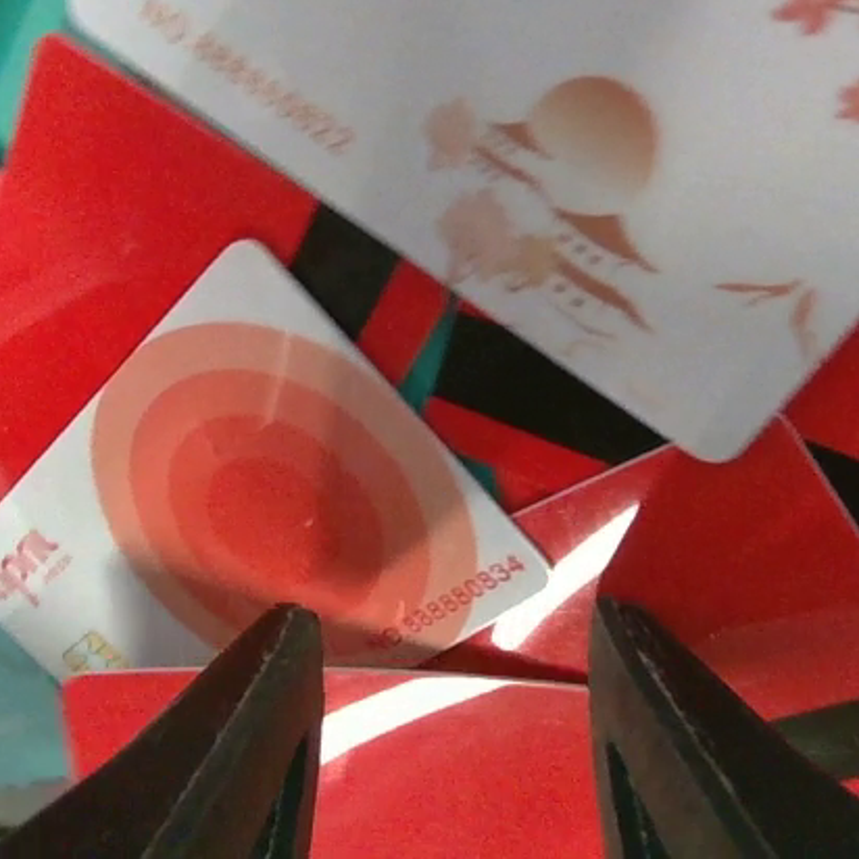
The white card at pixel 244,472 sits 10.2 centimeters from the camera.
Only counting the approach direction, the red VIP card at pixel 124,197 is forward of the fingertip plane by 2.2 centimeters.
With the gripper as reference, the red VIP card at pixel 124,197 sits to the left.
